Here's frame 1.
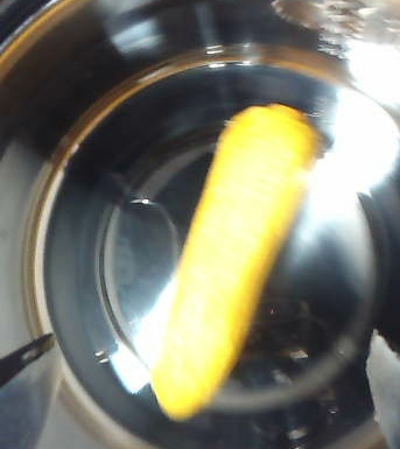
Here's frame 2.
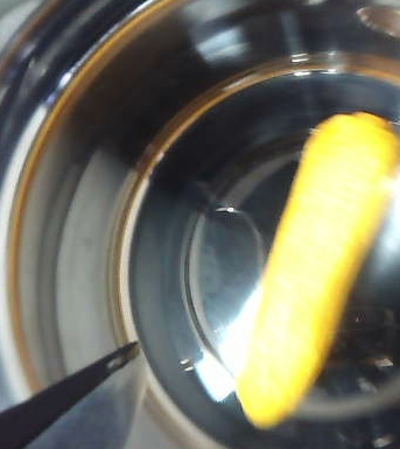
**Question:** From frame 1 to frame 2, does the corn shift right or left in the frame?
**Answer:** right

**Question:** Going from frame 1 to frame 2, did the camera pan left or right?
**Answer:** left

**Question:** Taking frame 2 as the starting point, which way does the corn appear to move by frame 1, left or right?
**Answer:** left

